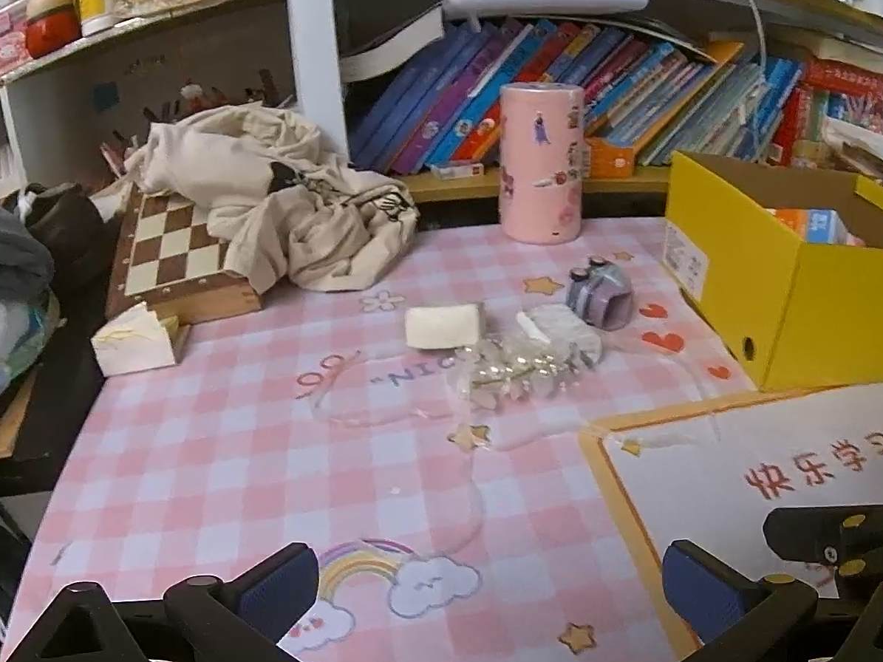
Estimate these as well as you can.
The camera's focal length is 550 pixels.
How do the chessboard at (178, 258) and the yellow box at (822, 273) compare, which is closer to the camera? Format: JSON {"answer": "yellow box"}
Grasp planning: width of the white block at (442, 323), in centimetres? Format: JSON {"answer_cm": 3.1}
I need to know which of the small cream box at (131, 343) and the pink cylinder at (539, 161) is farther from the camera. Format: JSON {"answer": "pink cylinder"}
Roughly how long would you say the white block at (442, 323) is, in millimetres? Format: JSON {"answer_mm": 57}
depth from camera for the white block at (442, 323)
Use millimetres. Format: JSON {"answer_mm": 378}
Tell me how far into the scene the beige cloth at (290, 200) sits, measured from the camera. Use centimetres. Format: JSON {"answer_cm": 44.5}
